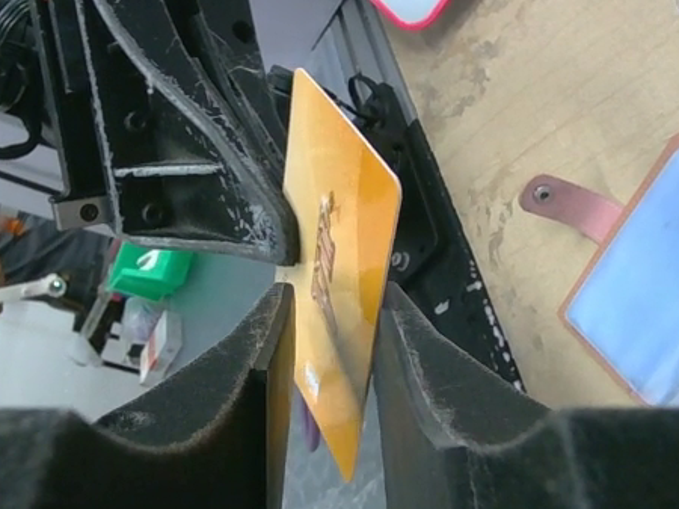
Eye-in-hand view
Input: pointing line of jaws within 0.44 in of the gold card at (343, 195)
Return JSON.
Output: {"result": false}
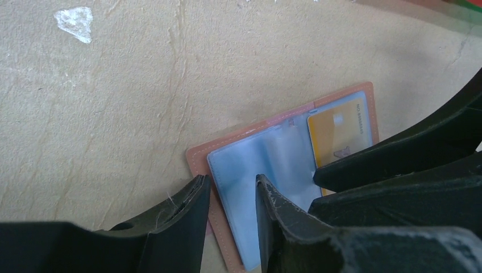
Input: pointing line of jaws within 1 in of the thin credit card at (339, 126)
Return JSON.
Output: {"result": false}
